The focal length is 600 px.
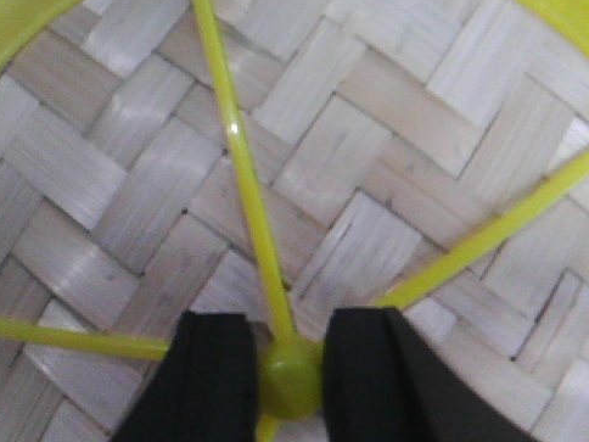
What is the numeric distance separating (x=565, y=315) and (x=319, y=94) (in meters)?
0.076

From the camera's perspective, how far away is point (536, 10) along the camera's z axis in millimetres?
141

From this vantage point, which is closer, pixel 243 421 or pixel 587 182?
pixel 243 421

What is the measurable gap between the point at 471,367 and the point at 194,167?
0.249 ft

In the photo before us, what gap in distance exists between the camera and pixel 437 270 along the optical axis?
0.435ft

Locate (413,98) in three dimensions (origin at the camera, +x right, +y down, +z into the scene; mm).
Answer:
(27, -28, 136)

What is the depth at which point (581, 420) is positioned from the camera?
0.145m

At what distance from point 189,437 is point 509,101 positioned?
10.2 centimetres

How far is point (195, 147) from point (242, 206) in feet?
0.057

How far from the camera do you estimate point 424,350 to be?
0.324 ft

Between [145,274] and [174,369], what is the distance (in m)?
0.044

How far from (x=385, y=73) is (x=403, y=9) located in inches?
0.64

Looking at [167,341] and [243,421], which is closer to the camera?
[243,421]

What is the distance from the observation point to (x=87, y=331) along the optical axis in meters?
0.137

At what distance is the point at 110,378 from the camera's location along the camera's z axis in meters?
0.137

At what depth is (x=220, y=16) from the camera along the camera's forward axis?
0.449 ft

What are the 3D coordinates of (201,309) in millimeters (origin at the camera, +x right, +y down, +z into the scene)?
(-20, 19, 132)

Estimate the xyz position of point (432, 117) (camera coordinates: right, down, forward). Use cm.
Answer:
(3.1, -2.4, 13.6)

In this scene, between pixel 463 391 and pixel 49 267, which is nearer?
pixel 463 391

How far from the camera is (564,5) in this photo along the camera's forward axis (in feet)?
0.466

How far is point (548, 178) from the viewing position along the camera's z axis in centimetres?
13.8
